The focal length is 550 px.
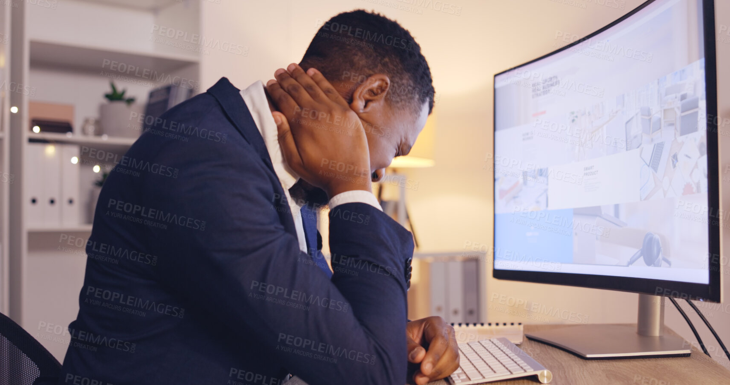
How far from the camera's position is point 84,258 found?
2.69m

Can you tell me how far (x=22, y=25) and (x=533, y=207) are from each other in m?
2.19

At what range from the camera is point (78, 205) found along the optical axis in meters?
2.44

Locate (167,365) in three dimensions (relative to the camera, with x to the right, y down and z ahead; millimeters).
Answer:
(-267, 232, 745)

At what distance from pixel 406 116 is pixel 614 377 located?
52 cm

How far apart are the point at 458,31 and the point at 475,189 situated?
0.95 meters

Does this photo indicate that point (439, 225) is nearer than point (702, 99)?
No

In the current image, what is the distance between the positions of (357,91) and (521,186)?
0.46 m

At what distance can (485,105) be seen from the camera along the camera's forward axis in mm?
3015

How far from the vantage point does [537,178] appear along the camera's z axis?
44.6 inches

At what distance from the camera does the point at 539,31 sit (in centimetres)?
271

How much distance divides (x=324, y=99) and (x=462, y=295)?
208 cm

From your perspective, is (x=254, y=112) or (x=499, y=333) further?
(x=499, y=333)

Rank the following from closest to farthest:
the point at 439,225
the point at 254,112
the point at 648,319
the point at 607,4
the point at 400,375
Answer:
the point at 400,375 < the point at 254,112 < the point at 648,319 < the point at 607,4 < the point at 439,225

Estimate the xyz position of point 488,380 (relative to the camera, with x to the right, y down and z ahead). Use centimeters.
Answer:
(17, 26, 75)

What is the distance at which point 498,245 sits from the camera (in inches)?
48.4

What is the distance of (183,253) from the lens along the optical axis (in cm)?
69

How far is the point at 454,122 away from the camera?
3.23m

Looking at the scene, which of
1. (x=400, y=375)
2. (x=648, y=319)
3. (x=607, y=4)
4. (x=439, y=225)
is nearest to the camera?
(x=400, y=375)

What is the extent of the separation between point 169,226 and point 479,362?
489 mm

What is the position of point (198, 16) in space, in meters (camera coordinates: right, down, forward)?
(-0.80, -0.84, 2.64)

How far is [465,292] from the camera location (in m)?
2.75

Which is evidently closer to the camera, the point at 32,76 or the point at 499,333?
the point at 499,333
